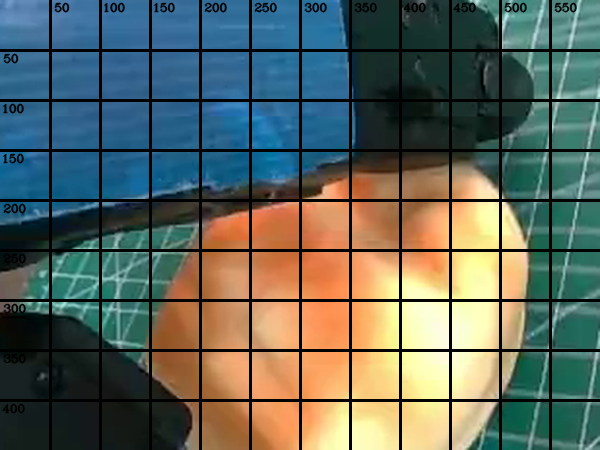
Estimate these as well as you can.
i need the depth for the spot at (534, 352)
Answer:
6.1 in
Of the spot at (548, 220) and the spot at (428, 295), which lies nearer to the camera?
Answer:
the spot at (428, 295)
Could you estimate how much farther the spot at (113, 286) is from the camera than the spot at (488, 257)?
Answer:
3.7 in
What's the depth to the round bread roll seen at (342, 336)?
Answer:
4.9 in
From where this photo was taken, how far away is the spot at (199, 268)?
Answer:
5.7 in
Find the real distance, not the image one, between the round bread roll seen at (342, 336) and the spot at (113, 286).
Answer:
4.7 in
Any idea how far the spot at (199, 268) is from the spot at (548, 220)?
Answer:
3.2 in
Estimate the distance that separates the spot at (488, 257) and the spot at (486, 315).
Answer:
0.4 in
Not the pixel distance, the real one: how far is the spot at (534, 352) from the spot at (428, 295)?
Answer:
1.6 in
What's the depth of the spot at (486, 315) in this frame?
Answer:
5.1 in
